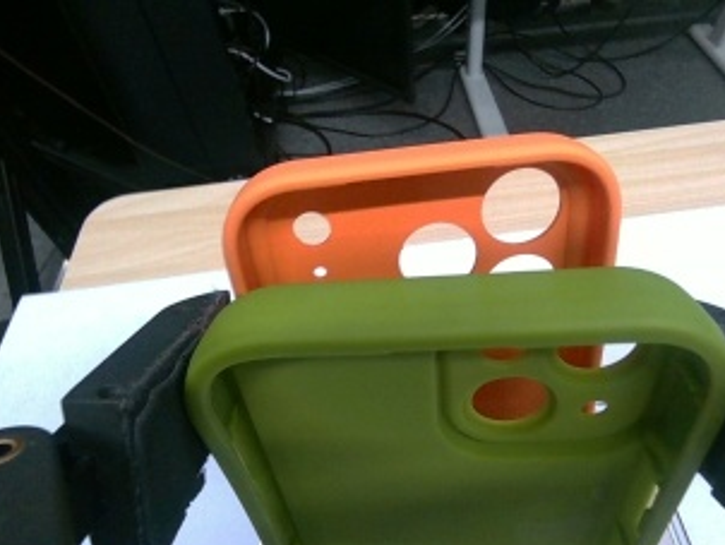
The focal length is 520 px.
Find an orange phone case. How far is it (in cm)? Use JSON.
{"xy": [339, 219], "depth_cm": 8.8}
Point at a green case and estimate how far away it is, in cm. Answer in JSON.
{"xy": [399, 483], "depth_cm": 9.4}
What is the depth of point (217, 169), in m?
1.273
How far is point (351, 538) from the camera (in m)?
0.110
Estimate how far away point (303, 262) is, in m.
0.093
